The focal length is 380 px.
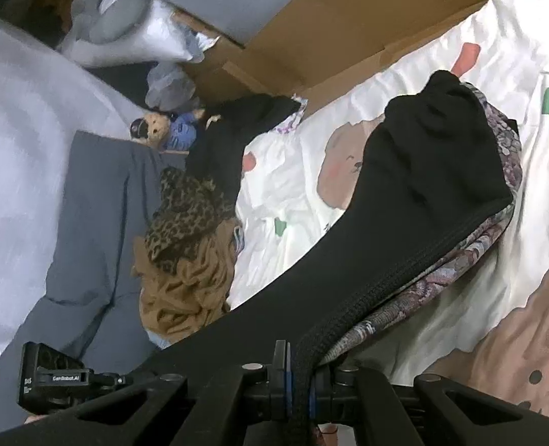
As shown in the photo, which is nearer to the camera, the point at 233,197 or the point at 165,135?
the point at 233,197

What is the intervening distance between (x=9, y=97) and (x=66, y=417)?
1.291 meters

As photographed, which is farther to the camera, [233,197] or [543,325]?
[233,197]

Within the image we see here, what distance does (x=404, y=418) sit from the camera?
0.217 feet

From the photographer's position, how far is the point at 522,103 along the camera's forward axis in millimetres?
364

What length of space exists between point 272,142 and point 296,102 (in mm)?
156

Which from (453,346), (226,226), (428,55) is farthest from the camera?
(226,226)

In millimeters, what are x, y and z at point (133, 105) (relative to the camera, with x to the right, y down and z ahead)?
(-474, -399, 1160)

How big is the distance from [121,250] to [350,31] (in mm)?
811

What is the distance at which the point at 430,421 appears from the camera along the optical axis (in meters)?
0.071

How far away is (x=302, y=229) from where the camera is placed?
0.674 metres

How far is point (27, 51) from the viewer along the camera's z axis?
0.976 metres

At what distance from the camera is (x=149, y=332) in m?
0.839

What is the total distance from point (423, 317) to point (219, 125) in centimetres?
87.2

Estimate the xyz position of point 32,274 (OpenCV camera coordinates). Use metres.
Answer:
(-0.727, 0.134, 0.953)

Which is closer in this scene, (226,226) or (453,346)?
(453,346)

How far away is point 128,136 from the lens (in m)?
1.145

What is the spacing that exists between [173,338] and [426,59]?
29.87 inches

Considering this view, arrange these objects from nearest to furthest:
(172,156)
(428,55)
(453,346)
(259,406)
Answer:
(259,406)
(453,346)
(428,55)
(172,156)

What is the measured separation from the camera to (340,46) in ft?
2.711

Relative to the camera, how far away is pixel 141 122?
3.761ft

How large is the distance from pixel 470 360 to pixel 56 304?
40.20 inches

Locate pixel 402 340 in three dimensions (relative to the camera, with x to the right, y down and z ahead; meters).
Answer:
(0.132, 0.120, 0.361)
